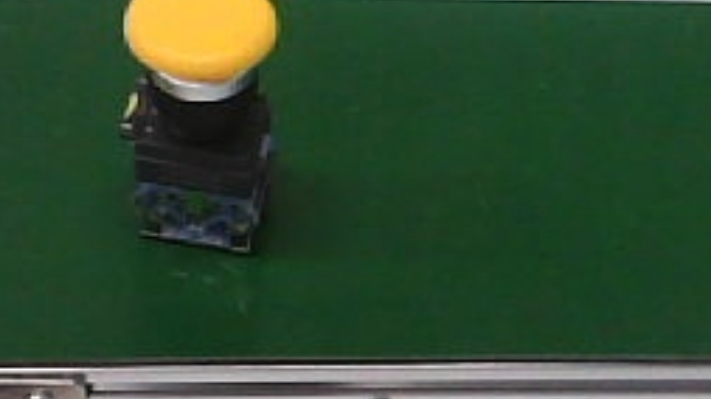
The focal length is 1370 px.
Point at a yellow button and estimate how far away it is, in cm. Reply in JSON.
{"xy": [200, 23], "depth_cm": 33.4}
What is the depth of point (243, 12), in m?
0.338
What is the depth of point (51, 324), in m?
0.365
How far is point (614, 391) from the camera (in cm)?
38.0
